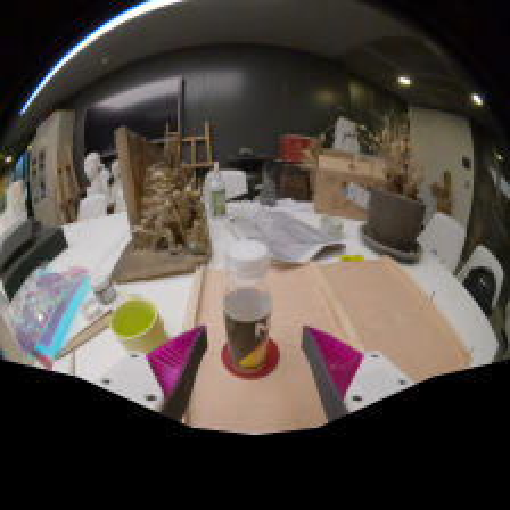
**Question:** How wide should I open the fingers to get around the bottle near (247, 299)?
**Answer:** My estimate is 48 mm.

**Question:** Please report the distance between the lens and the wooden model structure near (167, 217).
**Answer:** 454 mm, roughly.

